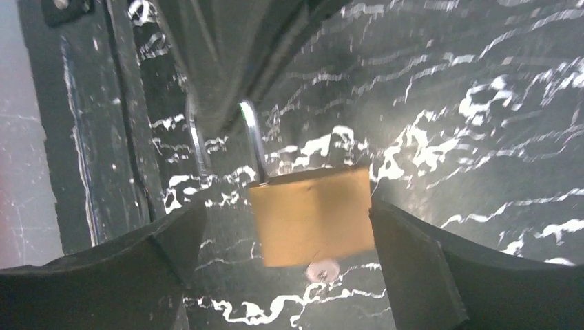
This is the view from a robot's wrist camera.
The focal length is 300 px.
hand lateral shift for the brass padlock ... Right: 12 millimetres.
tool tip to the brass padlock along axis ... 5 millimetres.
